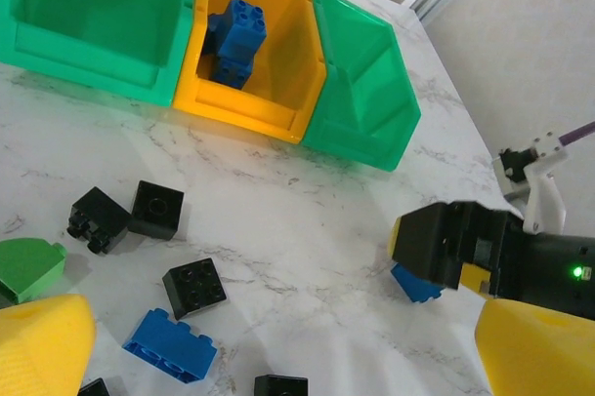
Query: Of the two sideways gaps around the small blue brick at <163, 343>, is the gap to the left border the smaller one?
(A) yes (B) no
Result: A
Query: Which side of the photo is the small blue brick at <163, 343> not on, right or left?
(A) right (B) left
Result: A
